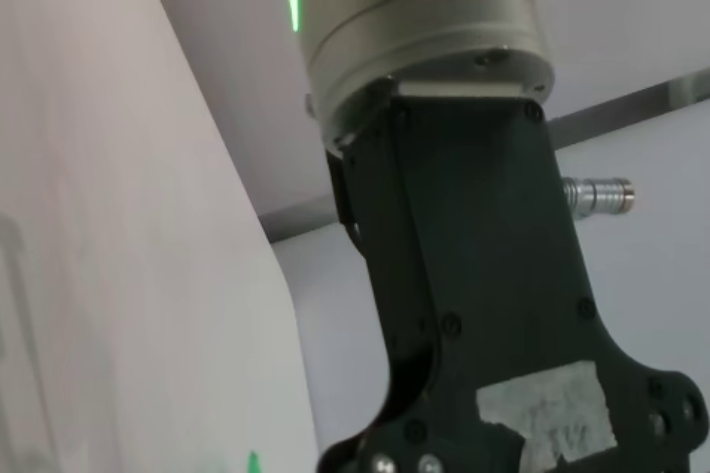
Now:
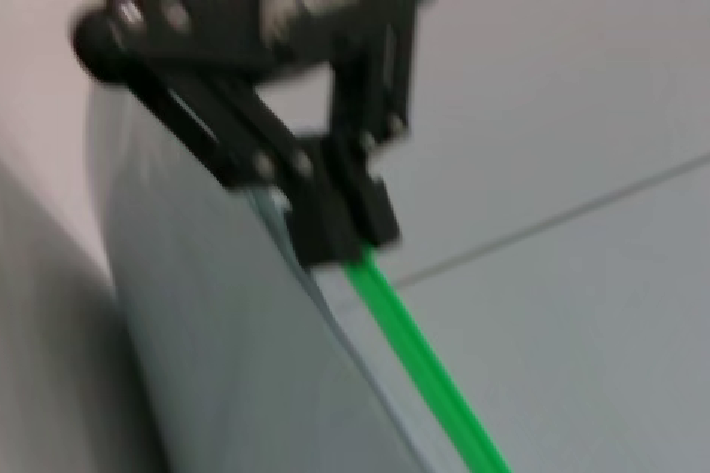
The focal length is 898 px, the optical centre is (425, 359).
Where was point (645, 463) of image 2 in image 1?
out of view
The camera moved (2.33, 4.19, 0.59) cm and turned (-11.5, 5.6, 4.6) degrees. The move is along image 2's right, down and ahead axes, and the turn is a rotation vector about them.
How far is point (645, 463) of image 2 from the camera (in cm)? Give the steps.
In image 1: out of view, so can't triangulate
Depth ≈ 45.8 cm
